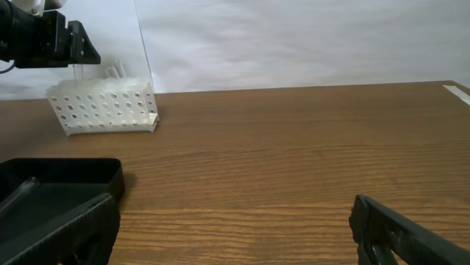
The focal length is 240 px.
Input: Suppose two copies of the tray at (x=60, y=189) slid sideways at the same speed in opposite directions. Which way, right or left, is the one that exits the photo last going?
Output: right
Input: If the tray at (x=60, y=189) were knocked straight sideways toward the closer of the photo's left and right edges, which edge would it head for, left or right?
Output: left
